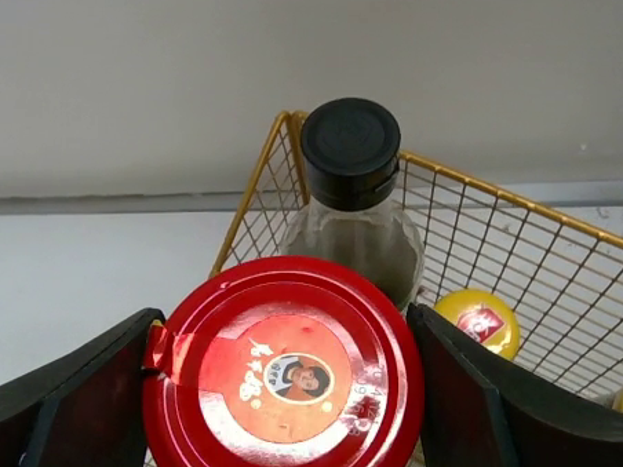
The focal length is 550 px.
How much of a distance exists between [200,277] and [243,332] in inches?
14.36

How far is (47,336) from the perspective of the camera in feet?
1.518

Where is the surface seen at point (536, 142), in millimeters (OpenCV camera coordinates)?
(190, -76, 461)

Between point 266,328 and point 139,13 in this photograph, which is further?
point 139,13

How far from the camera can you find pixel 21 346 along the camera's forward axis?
1.511ft

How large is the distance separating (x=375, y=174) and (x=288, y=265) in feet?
0.166

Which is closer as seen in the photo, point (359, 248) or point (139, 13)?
point (359, 248)

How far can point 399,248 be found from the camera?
22.5 cm

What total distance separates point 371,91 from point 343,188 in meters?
0.272

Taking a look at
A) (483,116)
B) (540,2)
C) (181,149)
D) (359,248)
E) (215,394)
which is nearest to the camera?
(215,394)

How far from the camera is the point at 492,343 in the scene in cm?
19.0

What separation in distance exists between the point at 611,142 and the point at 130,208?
1.435 ft

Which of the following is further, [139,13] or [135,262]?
[135,262]

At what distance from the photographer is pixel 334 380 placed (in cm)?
11.2

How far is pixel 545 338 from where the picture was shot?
409 mm

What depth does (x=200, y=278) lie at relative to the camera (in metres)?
0.474

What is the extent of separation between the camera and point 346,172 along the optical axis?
16.2 cm

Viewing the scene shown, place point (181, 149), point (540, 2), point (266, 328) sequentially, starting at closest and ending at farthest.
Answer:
point (266, 328), point (540, 2), point (181, 149)

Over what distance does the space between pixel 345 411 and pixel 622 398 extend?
143mm

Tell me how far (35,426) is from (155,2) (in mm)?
341

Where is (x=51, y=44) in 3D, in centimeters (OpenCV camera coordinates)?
(-18.7, -13.6, 39.1)

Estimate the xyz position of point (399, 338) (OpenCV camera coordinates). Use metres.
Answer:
(0.019, 0.023, 0.118)

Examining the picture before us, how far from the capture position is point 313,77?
16.10 inches
